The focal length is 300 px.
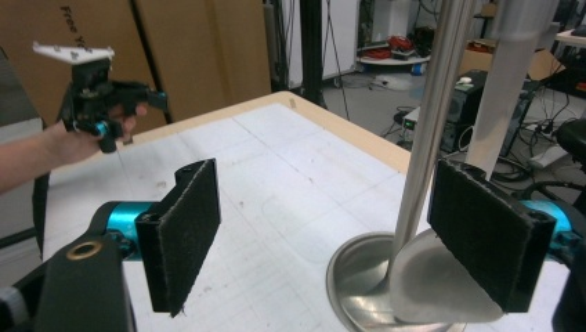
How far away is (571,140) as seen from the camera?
0.92 meters

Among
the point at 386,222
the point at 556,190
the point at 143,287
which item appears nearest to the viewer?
the point at 143,287

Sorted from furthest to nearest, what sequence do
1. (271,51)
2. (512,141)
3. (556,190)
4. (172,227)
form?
(271,51) > (512,141) > (556,190) > (172,227)

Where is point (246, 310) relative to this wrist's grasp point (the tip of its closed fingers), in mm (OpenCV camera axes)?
(-57, 143, 202)

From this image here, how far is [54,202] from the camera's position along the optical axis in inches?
19.30

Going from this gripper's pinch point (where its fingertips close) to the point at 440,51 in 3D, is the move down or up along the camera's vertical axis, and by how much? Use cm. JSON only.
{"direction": "up", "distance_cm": 8.1}

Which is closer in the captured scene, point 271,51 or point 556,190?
point 556,190

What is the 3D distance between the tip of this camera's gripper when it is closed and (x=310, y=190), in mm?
362

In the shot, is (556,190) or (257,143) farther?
(556,190)

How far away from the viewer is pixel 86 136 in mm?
473

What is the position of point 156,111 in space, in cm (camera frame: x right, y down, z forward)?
(-90.9, -37.1, 201.1)

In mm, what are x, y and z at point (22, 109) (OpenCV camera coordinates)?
(-1910, -401, 2113)

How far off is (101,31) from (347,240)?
6.062ft

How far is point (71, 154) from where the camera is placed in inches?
18.59

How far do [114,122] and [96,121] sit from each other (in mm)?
26

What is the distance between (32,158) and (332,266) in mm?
467

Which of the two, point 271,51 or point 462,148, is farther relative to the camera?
point 271,51

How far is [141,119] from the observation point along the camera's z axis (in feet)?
6.46

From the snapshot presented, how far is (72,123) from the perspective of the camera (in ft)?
1.33

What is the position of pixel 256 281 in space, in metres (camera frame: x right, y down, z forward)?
(-0.041, 0.132, 0.343)

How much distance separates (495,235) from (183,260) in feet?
0.26

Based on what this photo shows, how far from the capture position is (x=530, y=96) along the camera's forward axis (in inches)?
57.56

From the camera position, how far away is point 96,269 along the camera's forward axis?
2.14 inches

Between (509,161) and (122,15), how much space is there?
2212 mm

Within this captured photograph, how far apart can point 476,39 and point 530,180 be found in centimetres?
180.8

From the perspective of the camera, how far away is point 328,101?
94.65 inches

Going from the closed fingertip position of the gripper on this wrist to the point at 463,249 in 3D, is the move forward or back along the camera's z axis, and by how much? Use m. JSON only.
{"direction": "back", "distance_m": 0.026}
